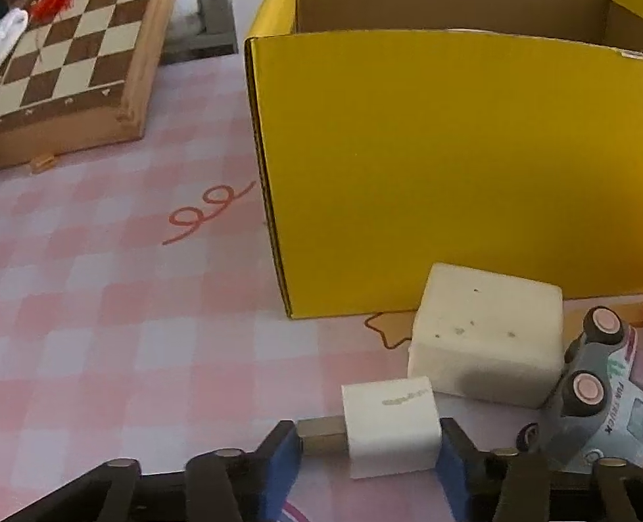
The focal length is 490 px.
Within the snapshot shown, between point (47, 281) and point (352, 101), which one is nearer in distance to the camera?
point (352, 101)

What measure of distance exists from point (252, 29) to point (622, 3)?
0.29 metres

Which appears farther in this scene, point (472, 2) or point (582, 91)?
point (472, 2)

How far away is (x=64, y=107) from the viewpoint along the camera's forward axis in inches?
11.60

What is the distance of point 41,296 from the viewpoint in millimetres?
225

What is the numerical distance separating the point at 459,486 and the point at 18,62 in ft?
1.36

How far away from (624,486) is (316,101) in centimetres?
12.2

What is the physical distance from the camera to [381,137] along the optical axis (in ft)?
0.47

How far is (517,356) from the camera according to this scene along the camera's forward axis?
14.9cm

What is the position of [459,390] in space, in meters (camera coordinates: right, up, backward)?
(0.049, -0.046, -0.164)

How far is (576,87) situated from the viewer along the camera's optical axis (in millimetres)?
127

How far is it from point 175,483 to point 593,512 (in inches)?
3.25

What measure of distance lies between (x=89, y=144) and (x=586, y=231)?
319 mm

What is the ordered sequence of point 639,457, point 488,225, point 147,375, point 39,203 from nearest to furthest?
1. point 639,457
2. point 488,225
3. point 147,375
4. point 39,203

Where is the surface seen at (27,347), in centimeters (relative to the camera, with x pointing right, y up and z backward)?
(-14.2, -3.7, -20.2)

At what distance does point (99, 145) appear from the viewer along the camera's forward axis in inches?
13.05

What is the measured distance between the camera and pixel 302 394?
0.580 ft

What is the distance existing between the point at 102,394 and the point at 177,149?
18.3cm

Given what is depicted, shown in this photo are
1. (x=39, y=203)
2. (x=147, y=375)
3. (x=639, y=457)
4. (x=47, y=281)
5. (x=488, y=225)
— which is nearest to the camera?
(x=639, y=457)

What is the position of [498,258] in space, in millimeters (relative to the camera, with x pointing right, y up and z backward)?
(67, 2, -178)

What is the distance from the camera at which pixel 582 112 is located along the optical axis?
0.435 feet

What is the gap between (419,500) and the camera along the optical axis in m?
0.14

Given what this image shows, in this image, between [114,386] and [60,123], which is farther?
[60,123]
